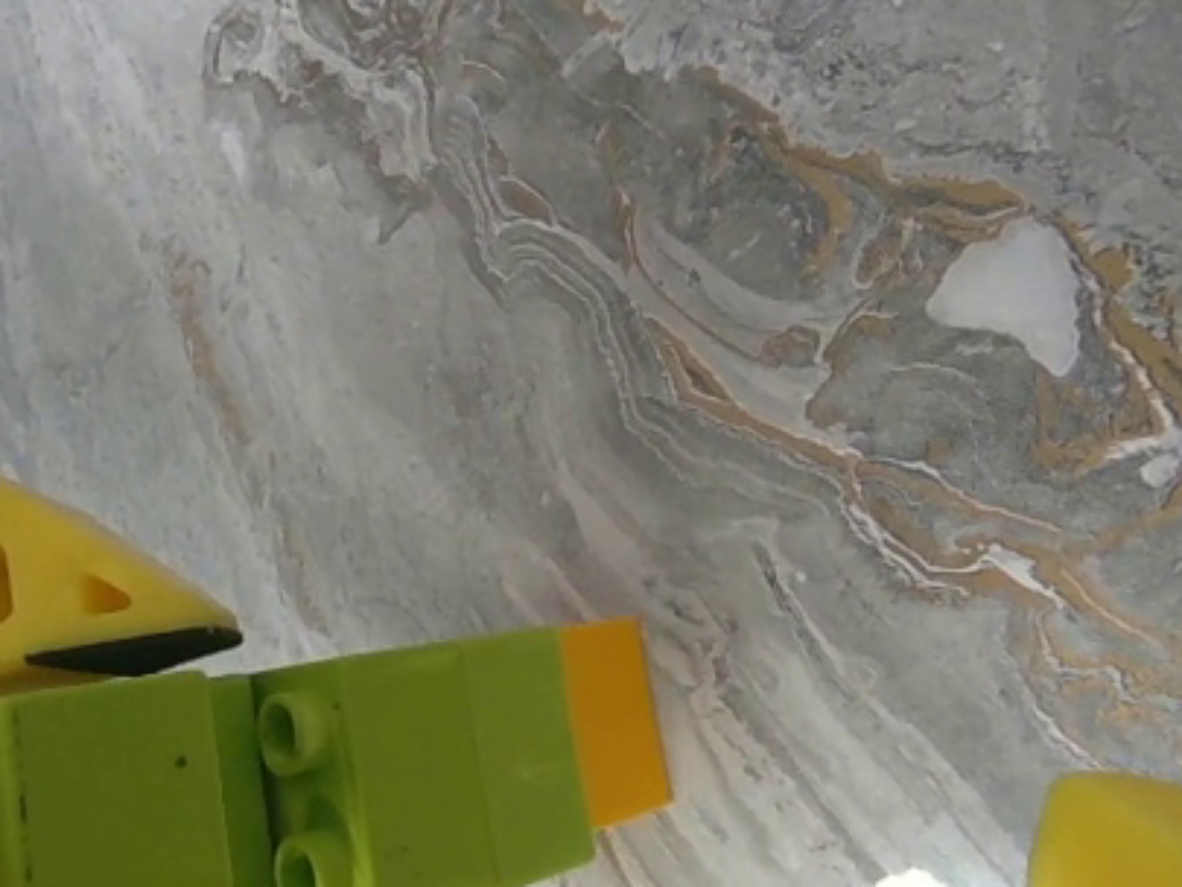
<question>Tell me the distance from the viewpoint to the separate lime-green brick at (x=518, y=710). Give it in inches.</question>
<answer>5.9</answer>
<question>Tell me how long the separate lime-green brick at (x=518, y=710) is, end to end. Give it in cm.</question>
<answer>3.1</answer>
